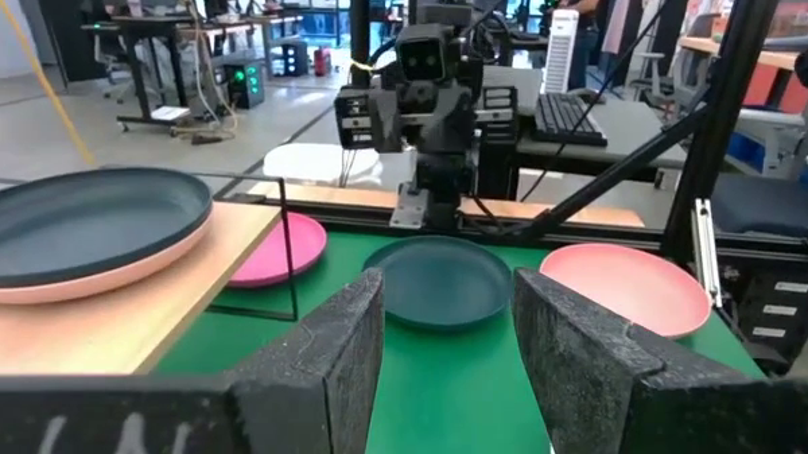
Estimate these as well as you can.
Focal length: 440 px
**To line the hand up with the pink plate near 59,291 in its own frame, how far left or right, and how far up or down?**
24.5 centimeters to the left, 9.0 centimeters down

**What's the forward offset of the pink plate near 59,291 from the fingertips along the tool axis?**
15.7 centimeters

